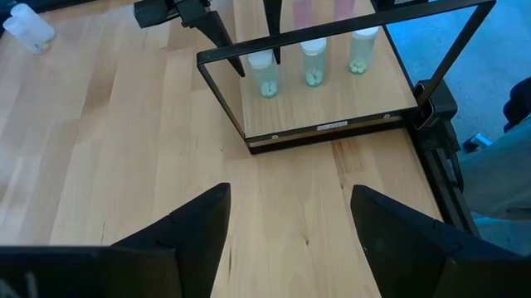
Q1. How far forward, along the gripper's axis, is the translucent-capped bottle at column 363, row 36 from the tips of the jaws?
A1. 7.9 inches ahead.

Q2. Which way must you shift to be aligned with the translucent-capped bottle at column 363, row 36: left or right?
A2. Easy: right.

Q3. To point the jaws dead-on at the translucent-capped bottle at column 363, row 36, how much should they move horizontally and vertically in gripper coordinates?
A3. The gripper should go 3.4 inches right and 2.9 inches up.

